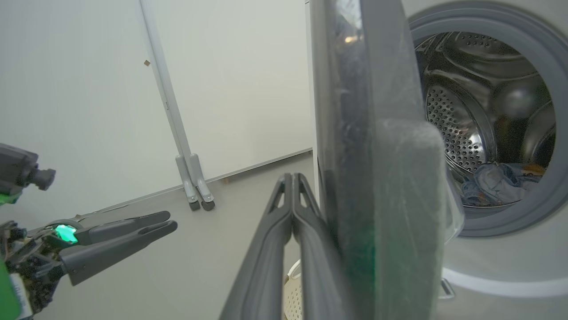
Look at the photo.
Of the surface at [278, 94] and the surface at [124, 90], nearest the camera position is the surface at [124, 90].
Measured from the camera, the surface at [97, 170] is 0.956 m away.
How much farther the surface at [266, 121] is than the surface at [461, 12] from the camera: 0.911 m.
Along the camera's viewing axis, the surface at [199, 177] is 1.109 m out.
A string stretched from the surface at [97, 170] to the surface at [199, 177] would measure 0.433 m.
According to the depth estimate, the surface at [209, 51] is 0.942 m from the camera.
